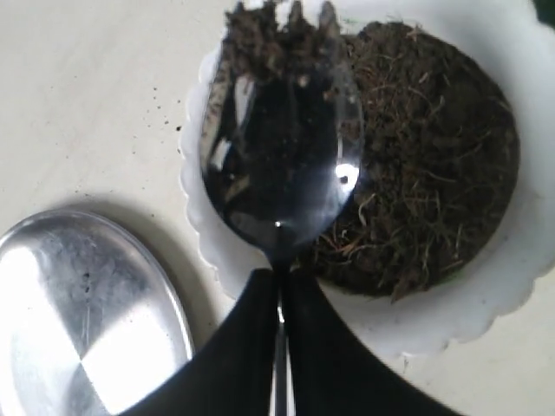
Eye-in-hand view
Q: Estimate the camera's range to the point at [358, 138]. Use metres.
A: 0.105 m
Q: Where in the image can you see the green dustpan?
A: I can't see the green dustpan here.
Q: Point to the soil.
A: [433, 172]
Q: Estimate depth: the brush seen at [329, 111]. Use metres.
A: No brush in view, so I can't say.
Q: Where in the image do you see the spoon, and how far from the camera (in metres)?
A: [283, 165], 0.102 m
